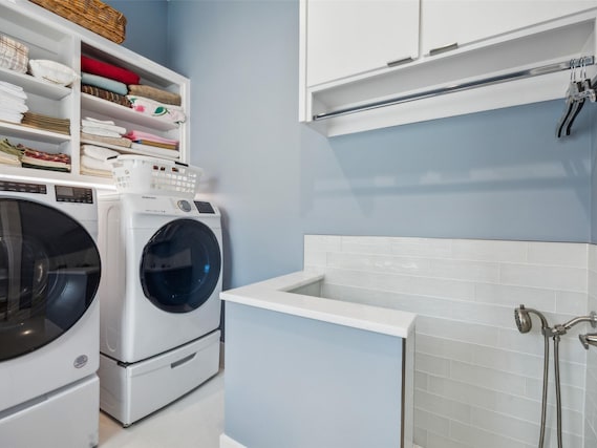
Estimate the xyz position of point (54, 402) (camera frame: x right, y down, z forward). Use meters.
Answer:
(-1.01, 0.73, 1.17)

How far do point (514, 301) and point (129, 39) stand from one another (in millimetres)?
3157

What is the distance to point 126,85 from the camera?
6.94 ft

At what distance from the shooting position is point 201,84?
7.74ft

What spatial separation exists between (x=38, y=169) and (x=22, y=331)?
1050 mm

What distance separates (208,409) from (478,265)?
1626 mm

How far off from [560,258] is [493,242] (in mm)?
229

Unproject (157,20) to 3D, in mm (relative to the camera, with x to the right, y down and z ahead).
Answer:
(-1257, -1824, 2524)

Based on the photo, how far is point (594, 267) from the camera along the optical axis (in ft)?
3.33

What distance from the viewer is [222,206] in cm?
221

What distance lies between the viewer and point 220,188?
222 cm

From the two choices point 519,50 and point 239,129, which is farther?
point 239,129

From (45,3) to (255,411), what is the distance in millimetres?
2446

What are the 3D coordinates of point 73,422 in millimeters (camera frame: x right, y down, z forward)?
(-976, 862, 1230)

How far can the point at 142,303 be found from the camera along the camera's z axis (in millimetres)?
1458

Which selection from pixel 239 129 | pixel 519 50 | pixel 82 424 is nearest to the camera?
pixel 519 50

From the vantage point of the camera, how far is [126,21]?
208 centimetres

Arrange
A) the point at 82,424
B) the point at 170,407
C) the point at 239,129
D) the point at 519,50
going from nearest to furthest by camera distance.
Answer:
the point at 519,50 → the point at 82,424 → the point at 170,407 → the point at 239,129

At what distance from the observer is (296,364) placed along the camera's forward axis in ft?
3.35

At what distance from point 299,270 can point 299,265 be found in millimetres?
28

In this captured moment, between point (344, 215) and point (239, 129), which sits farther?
point (239, 129)

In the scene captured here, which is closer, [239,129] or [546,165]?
[546,165]

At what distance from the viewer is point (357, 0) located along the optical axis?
4.01ft
